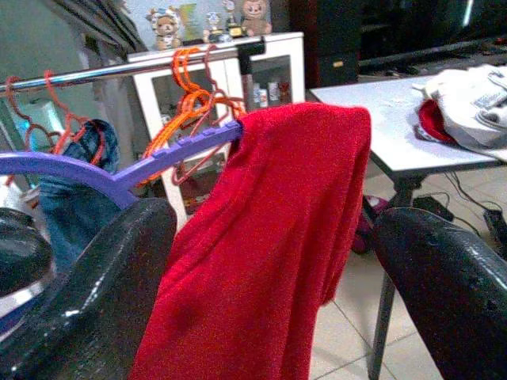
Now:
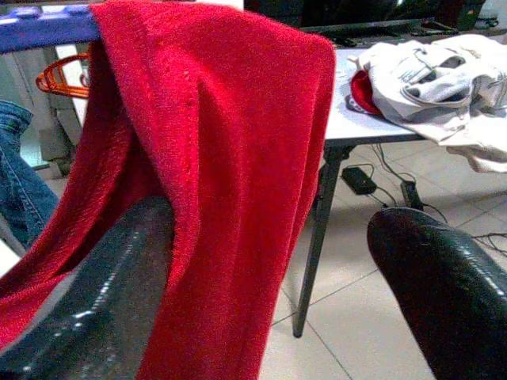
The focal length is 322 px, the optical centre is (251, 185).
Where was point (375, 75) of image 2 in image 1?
[445, 104]
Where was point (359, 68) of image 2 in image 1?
[426, 97]
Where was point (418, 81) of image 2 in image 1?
[496, 106]
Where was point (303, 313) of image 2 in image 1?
[378, 355]
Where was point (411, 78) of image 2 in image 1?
[487, 103]
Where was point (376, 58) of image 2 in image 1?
[445, 85]
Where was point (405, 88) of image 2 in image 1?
[481, 113]
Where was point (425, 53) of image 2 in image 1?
[500, 76]
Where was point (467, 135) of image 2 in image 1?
out of view
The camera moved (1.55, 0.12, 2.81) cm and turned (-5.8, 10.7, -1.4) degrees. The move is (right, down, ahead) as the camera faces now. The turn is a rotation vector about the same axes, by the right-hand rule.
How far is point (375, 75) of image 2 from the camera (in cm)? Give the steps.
Same point in image 1: (445, 104)
Lens distortion: small
With the camera's turn undone = (445, 104) rotated by (5.8, -10.7, 1.4) degrees = (377, 81)
Shift in y = 81 − 75 = 6 px, too small to triangulate
Estimated depth ≈ 61.1 cm
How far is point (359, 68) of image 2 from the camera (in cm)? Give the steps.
Same point in image 1: (426, 97)
Lens distortion: small
With the camera's turn undone = (426, 97) rotated by (5.8, -10.7, 1.4) degrees = (361, 73)
Shift in y = 73 − 68 = 5 px, too small to triangulate
Estimated depth ≈ 74.4 cm
